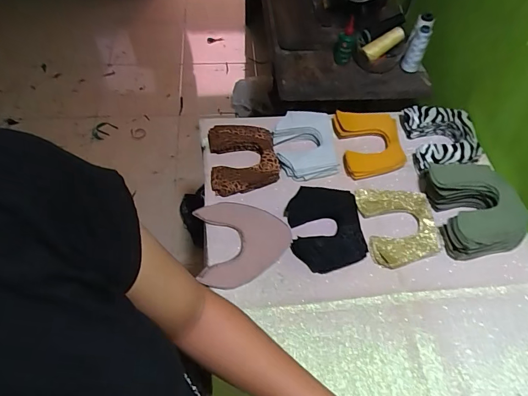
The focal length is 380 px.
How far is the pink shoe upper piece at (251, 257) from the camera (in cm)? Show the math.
Edges: (197, 278), (289, 228)
True span ≈ 18.8 cm
Span in the image = √((289 - 197)² + (278 - 228)²) = 105 px
Distance = focal length · true span / span in the image = 380 · 18.8 / 105 = 68.0 cm
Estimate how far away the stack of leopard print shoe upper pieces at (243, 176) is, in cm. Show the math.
Edges: (211, 170), (280, 170)
True span ≈ 13.9 cm
Span in the image = 280 - 211 = 69 px
Distance = focal length · true span / span in the image = 380 · 13.9 / 69 = 76.6 cm
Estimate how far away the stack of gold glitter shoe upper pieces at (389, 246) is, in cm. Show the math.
Edges: (372, 189), (394, 269)
True span ≈ 15.4 cm
Span in the image = √((394 - 372)² + (269 - 189)²) = 83 px
Distance = focal length · true span / span in the image = 380 · 15.4 / 83 = 70.5 cm
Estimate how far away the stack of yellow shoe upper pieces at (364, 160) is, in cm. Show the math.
Edges: (339, 110), (358, 179)
True span ≈ 15.2 cm
Span in the image = √((358 - 339)² + (179 - 110)²) = 72 px
Distance = focal length · true span / span in the image = 380 · 15.2 / 72 = 80.2 cm
